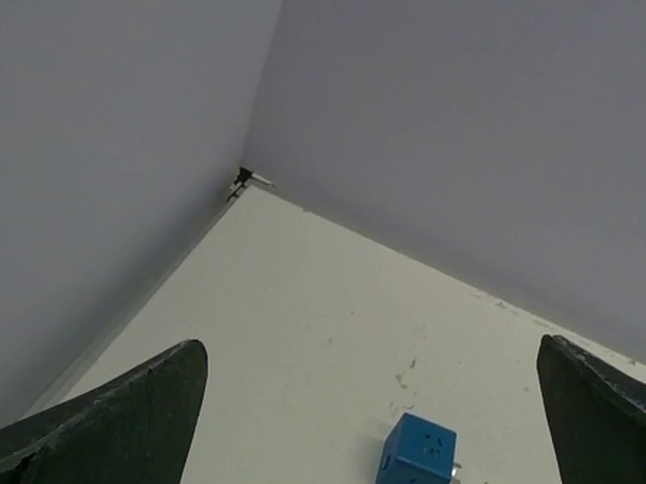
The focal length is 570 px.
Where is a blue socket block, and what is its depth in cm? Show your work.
Location: (416, 458)
Endpoints: (383, 446), (450, 473)
Span in pixels = √((450 - 383)² + (473 - 446)²) = 72 px
True span ≈ 7.1 cm
Distance from the camera = focal length × true span / span in pixels = 570 × 7.1 / 72 = 56.2 cm
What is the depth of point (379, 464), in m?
0.578
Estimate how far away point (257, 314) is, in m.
0.665
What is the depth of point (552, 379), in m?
0.138
